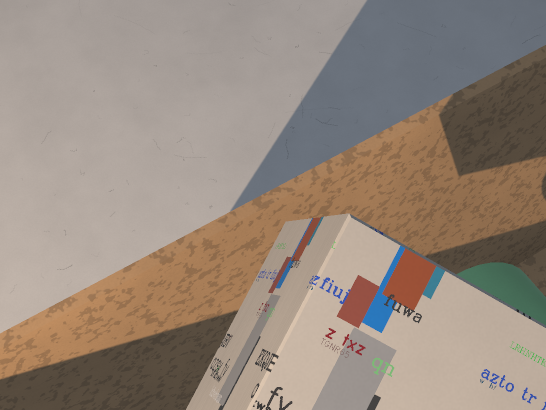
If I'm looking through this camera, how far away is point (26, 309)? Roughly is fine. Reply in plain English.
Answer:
Roughly 637 millimeters from the viewpoint.
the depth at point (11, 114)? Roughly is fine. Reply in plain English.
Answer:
Looks like 710 millimeters.
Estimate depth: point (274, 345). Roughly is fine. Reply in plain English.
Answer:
About 273 millimeters.
